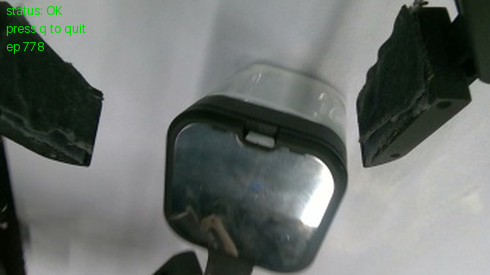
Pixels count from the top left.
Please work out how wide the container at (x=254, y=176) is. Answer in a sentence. The physical width of the container at (x=254, y=176) comes out to 0.074m.
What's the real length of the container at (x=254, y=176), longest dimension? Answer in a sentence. From one end to the other, the container at (x=254, y=176) is roughly 0.107m.
